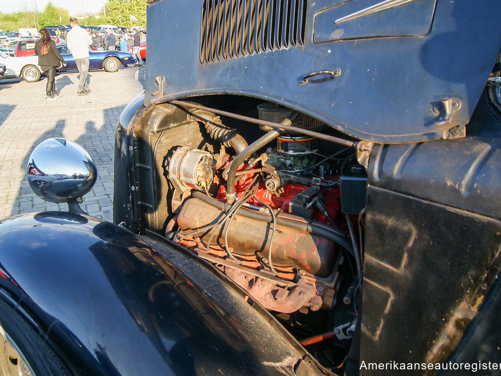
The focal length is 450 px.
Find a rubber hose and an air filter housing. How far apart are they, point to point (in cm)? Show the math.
Rubber hose: pixel (247, 155), depth ~ 152.5 cm
Air filter housing: pixel (284, 113), depth ~ 146.8 cm
Offset in the image plane ~ 17.6 cm
Depth offset = 152.5 - 146.8 = 5.7 cm
Straight-line distance = sqrt(offset in the image plane**2 + depth offset**2) = sqrt(17.6**2 + 5.7**2) = 18.5 cm
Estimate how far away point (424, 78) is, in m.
1.046
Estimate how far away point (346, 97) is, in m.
1.158
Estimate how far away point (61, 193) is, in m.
1.857
